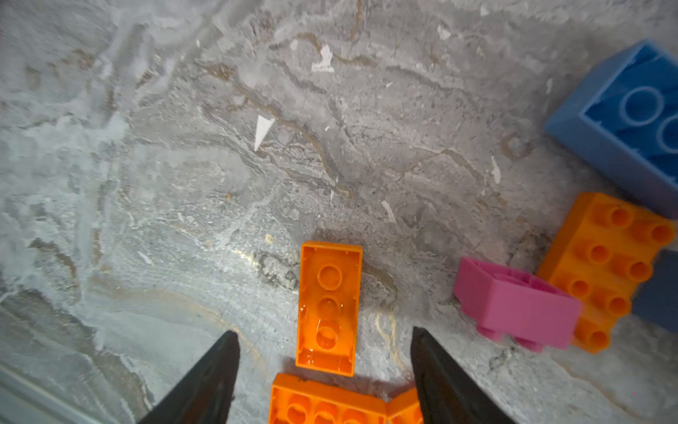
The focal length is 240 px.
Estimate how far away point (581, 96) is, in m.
0.10
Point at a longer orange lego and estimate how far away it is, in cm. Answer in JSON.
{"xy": [330, 261], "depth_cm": 12.5}
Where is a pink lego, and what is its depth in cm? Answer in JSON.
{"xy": [512, 302], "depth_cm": 9.3}
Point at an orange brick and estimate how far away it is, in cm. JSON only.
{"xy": [304, 401], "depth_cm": 13.6}
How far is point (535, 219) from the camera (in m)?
0.12
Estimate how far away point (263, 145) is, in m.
0.14
